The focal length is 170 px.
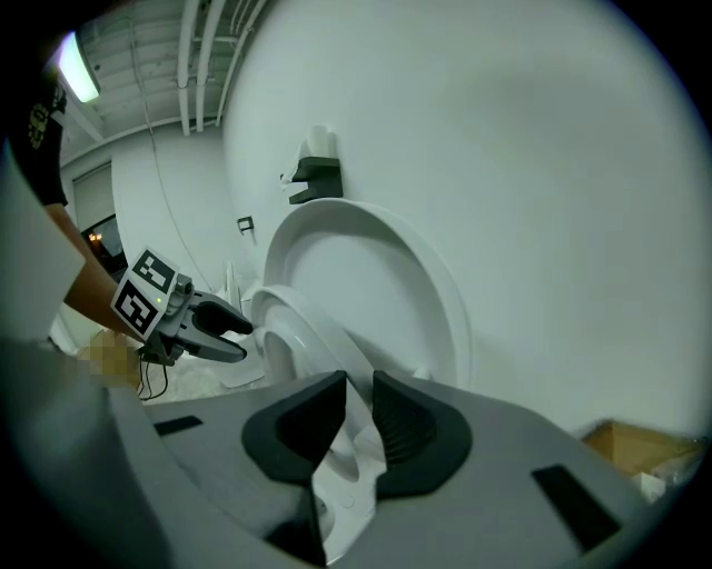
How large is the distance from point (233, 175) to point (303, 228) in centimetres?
197.6

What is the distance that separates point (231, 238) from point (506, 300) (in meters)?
2.717

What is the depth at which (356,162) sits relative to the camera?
1.089 feet

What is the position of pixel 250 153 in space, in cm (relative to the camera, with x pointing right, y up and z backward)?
(-67.8, 86.2, -79.4)

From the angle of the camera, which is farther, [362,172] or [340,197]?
[340,197]

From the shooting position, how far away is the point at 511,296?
0.705 ft

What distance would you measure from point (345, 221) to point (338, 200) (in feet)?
0.103

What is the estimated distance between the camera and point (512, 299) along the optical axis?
21.5 centimetres

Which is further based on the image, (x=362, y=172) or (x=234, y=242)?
(x=234, y=242)

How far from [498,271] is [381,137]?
330mm

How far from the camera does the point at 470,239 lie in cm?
23.6

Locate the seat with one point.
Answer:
(325,330)

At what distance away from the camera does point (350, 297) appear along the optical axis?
7.88 inches

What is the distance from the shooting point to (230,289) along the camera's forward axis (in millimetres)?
863

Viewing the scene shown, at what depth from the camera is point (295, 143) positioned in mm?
458

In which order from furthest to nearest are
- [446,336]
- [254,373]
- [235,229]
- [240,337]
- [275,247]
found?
[235,229], [254,373], [240,337], [275,247], [446,336]

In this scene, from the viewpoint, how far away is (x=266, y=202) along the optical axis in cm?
82.5

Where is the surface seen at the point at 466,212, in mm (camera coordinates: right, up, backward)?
(173, 120, -224)
